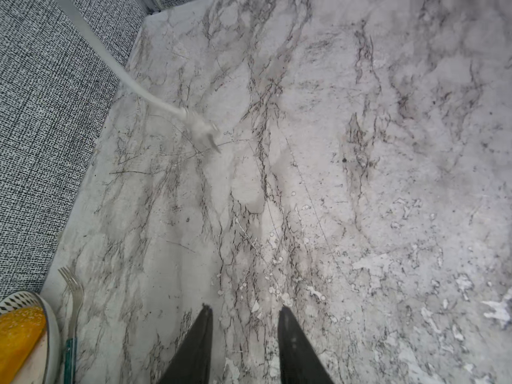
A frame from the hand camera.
> Which sideways direction should the gripper take to line up with the patterned bowl at pixel <38, 365>?
Left.
> is the claw on the left of the fork at pixel <70, 276>? (Y/N)
N.
> Can you tell me whether moving the gripper 10 cm forward would bring its fingertips beyond the fork at pixel <70, 276>? (Y/N)
N.
> Is advancing the gripper 20 cm enough to take its fingertips past the patterned bowl at pixel <38, 365>? (Y/N)
Y.
> Down or up in the picture: which way must the patterned bowl at pixel <38, 365> go to end up at the fork at pixel <70, 276>?
Up.
